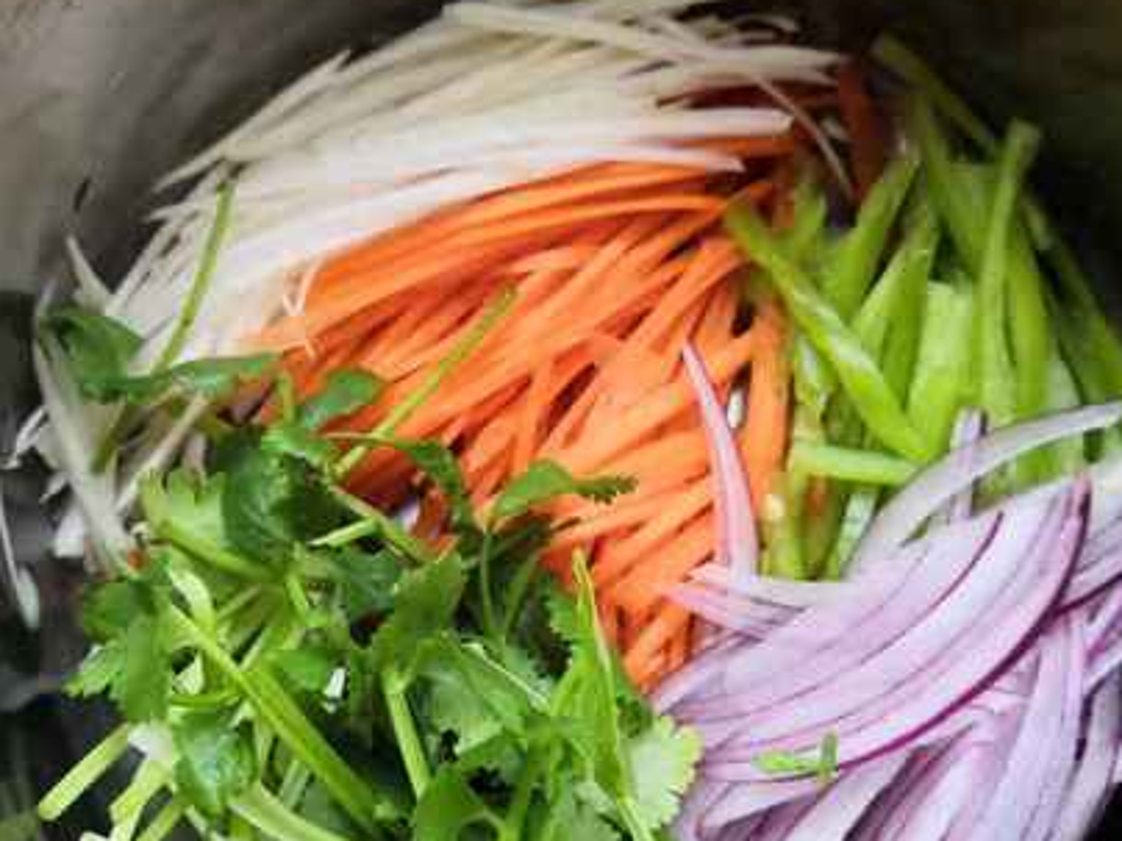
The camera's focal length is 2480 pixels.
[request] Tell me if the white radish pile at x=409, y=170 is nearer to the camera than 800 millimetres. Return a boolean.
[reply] true
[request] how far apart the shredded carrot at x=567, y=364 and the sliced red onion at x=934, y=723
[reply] about 84 millimetres
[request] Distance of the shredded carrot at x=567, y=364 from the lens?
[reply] about 410 millimetres
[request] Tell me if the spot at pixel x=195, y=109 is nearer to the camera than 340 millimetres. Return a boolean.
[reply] false
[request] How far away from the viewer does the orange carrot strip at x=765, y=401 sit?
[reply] about 411 millimetres
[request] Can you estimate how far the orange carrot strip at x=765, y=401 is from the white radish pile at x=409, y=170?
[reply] about 71 millimetres
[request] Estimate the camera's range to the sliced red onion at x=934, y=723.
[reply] about 386 millimetres
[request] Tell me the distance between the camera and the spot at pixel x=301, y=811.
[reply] about 366 millimetres
